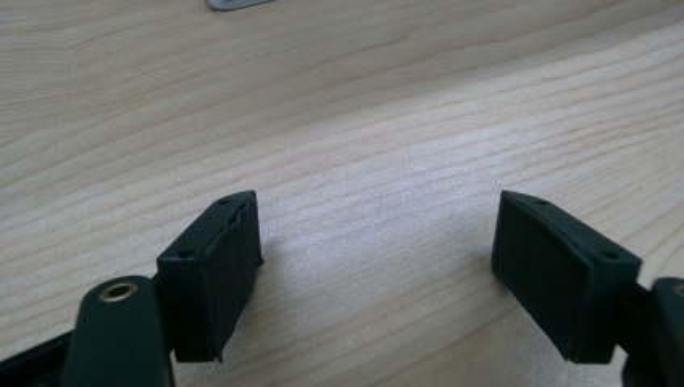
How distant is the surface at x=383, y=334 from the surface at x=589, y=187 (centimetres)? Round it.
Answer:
9
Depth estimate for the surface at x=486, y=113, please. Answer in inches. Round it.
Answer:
5
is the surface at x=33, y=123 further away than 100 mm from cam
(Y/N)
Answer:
Y.
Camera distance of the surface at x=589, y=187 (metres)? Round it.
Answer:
0.12
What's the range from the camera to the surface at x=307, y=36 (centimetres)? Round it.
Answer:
16
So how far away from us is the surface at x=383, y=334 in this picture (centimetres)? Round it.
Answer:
10
